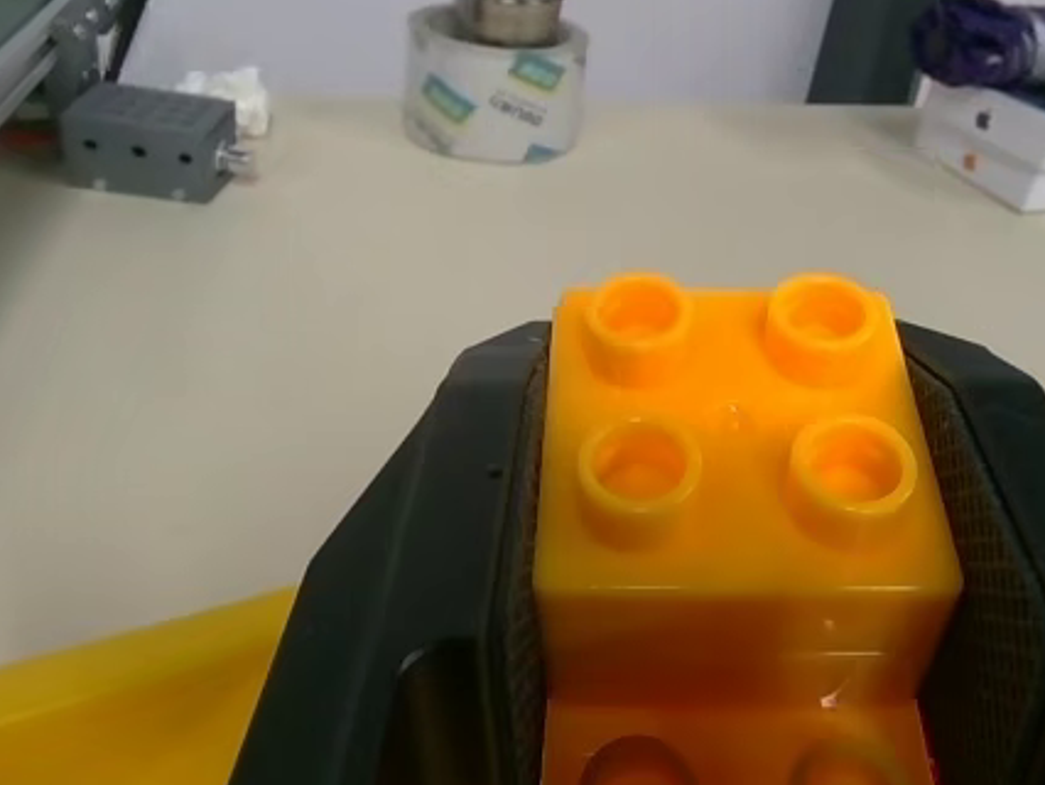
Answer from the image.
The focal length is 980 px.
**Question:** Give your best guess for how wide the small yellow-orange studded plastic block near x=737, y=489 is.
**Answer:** roughly 3.0 cm

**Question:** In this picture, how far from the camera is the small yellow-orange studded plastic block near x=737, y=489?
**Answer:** roughly 7.4 cm

